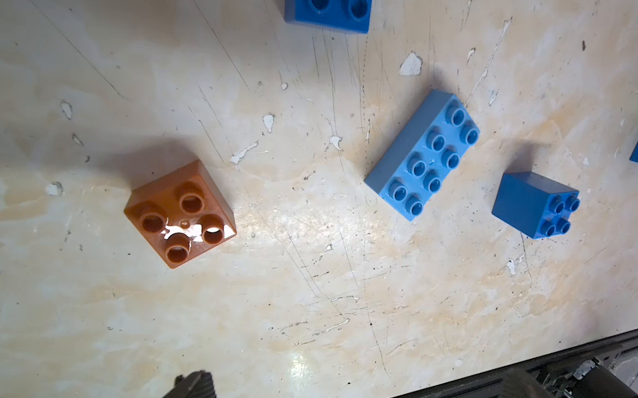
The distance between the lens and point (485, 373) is 0.326 m.
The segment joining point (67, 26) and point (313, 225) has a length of 0.125 m.
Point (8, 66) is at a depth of 0.120 m.
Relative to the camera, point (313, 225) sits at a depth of 0.181 m.
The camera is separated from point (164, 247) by 0.137 m.
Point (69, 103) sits 0.128 m from the camera.
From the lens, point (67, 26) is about 0.120 m away.
